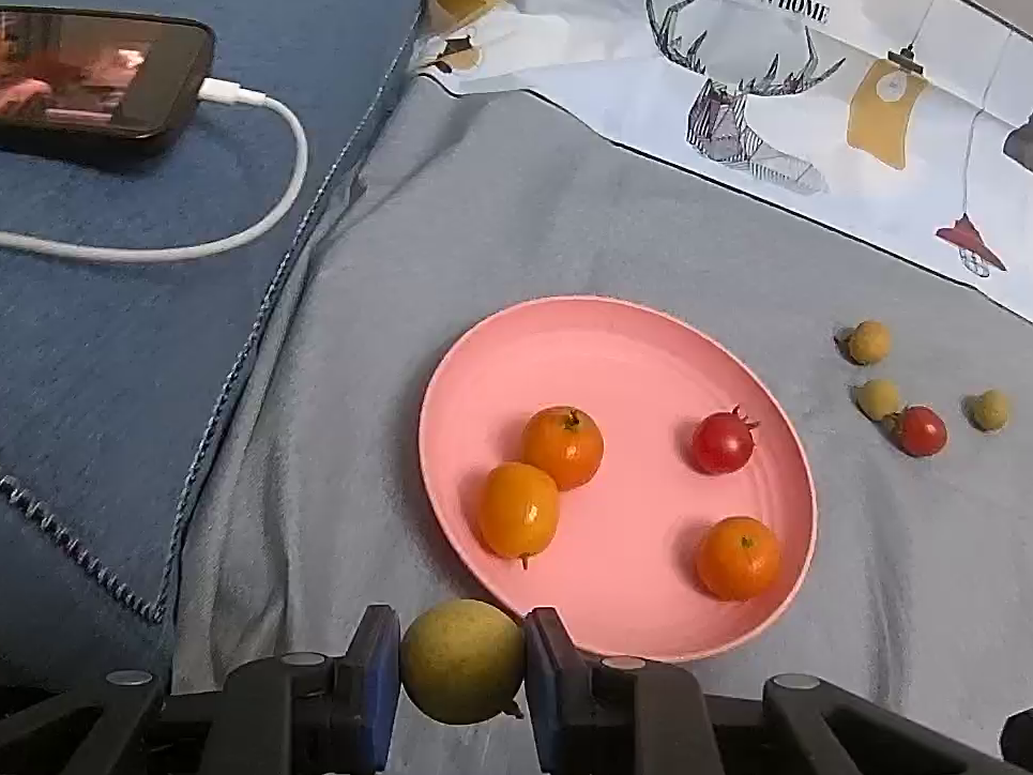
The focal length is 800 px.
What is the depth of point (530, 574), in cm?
33.9
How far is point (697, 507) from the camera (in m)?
0.38
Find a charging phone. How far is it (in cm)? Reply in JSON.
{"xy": [6, 77], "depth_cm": 22.1}
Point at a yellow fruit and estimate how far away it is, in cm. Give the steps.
Location: (461, 660)
Opposite edges: (463, 599), (463, 725)
Span in pixels = 725 − 599 = 126 px
Actual span ≈ 2.1 cm
Distance from the camera = focal length × actual span / span in pixels = 800 × 2.1 / 126 = 13.3 cm
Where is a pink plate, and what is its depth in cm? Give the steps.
Location: (477, 382)
Opposite edges: (430, 380), (805, 575)
Span in pixels = √((805 − 430)² + (575 − 380)²) = 423 px
Actual span ≈ 19.8 cm
Distance from the camera = focal length × actual span / span in pixels = 800 × 19.8 / 423 = 37.4 cm
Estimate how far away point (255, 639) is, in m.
0.28
